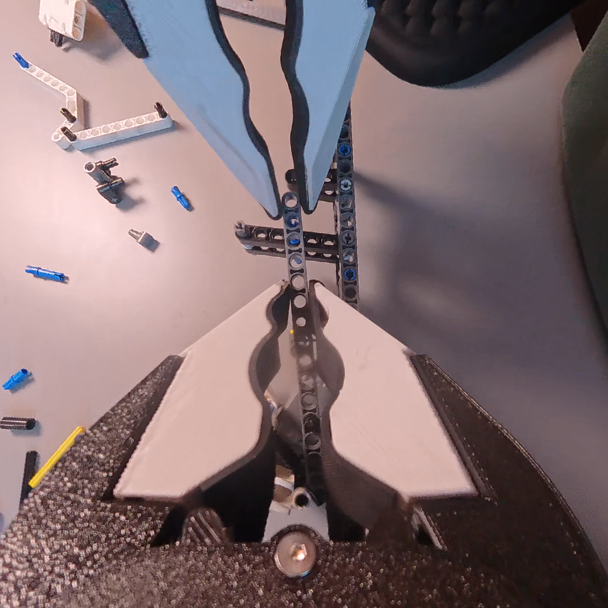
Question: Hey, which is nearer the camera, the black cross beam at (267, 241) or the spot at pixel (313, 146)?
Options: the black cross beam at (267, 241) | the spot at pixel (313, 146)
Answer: the spot at pixel (313, 146)

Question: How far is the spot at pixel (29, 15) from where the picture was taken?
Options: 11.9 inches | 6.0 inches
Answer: 11.9 inches

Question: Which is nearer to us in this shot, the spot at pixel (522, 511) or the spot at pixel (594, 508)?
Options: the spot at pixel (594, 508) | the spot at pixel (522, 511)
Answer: the spot at pixel (522, 511)

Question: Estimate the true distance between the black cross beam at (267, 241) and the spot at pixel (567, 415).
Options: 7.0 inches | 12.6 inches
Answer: 7.0 inches

